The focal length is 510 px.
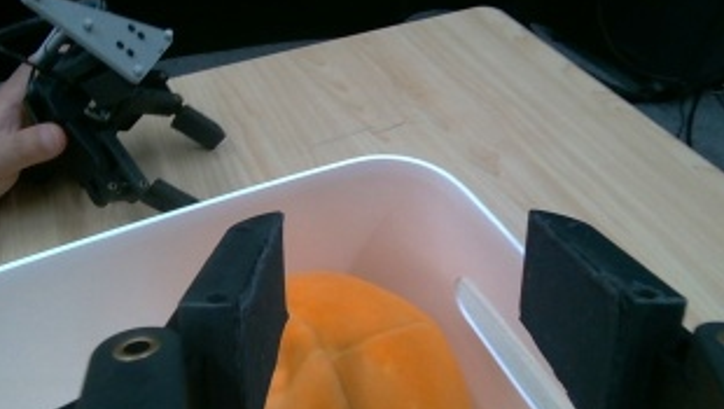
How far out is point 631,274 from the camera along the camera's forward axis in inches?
3.03

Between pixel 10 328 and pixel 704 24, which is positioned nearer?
pixel 10 328

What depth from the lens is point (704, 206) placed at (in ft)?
1.33

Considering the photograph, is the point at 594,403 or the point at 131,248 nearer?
the point at 594,403

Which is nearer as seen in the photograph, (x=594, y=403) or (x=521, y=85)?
(x=594, y=403)

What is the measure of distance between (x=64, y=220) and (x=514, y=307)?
33.4 cm

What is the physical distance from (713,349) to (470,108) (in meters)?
0.43

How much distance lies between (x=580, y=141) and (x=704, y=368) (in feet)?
1.40

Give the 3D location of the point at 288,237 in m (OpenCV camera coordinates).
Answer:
(-0.032, 0.014, 0.221)

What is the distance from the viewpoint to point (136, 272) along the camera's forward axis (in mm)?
196

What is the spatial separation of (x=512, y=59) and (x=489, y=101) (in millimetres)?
82

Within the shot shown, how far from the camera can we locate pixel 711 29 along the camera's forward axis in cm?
133.7

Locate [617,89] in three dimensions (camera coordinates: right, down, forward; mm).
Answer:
(793, -355, 1574)

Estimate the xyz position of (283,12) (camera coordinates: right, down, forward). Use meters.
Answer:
(-0.221, -0.540, 1.437)

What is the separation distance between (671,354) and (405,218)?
16.0 centimetres

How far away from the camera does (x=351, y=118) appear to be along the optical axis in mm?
464

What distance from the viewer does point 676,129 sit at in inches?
58.57

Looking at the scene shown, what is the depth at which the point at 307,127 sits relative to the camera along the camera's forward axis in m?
0.45

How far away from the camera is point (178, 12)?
4.247ft

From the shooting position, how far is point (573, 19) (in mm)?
1590

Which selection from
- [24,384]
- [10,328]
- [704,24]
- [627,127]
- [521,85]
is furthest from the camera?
[704,24]

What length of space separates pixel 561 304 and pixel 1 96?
37.6 cm

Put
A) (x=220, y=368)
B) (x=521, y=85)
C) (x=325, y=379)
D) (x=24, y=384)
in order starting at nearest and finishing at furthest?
1. (x=220, y=368)
2. (x=325, y=379)
3. (x=24, y=384)
4. (x=521, y=85)
